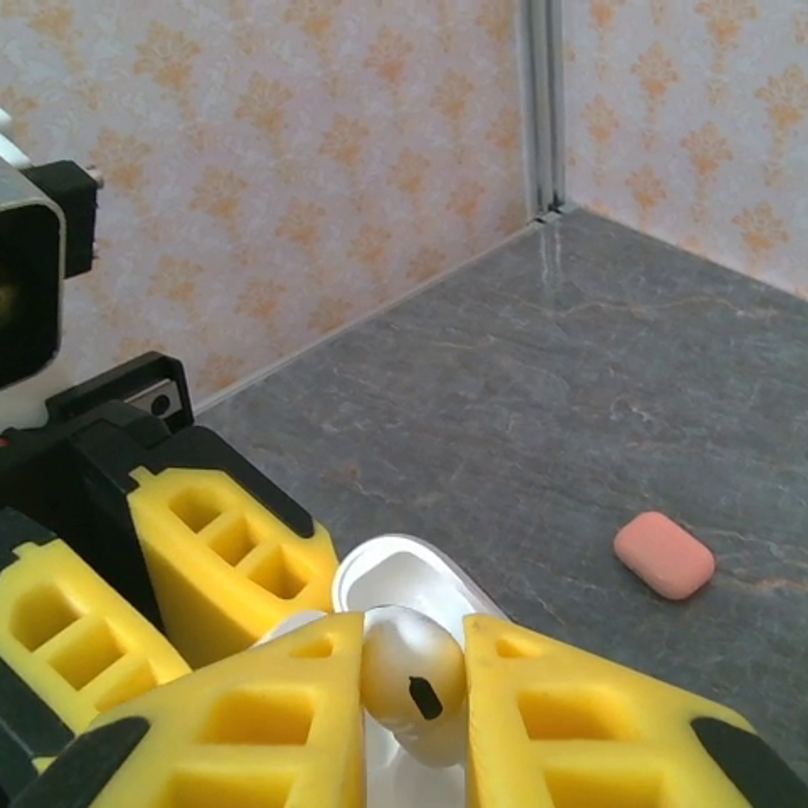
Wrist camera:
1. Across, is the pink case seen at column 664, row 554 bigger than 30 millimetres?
yes
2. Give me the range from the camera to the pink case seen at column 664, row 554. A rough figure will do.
423 millimetres
